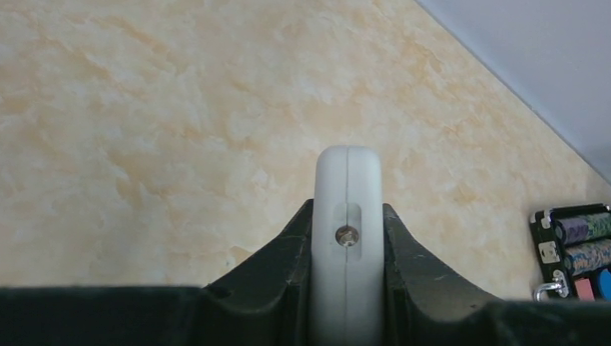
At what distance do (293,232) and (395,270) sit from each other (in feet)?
0.110

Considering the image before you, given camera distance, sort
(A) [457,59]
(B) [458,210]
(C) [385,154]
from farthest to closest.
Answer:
1. (A) [457,59]
2. (B) [458,210]
3. (C) [385,154]

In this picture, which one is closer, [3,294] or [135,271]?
[3,294]

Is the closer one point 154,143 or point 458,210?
point 154,143

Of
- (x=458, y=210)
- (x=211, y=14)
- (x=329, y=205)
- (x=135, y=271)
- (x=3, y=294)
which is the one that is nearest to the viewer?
(x=3, y=294)

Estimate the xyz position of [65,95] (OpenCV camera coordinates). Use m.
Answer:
(-0.183, -0.060, 0.346)

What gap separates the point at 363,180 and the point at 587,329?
75 millimetres

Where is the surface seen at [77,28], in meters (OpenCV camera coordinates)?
(-0.185, -0.118, 0.365)

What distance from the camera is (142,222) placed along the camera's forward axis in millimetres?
348

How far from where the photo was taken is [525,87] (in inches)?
28.31

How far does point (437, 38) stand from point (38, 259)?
56.3 cm

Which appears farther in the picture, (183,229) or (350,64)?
(350,64)

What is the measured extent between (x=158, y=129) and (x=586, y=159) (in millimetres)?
808

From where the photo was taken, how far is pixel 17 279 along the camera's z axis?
300 millimetres

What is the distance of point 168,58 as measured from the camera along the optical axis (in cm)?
39.8

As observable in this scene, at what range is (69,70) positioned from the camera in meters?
0.352

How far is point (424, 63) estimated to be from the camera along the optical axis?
23.38 inches

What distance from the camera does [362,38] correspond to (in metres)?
0.541

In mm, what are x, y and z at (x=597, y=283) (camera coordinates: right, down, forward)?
(454, 172, 630)

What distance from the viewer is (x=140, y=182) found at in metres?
0.356

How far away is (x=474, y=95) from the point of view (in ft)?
2.098

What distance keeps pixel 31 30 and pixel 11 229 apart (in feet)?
0.502
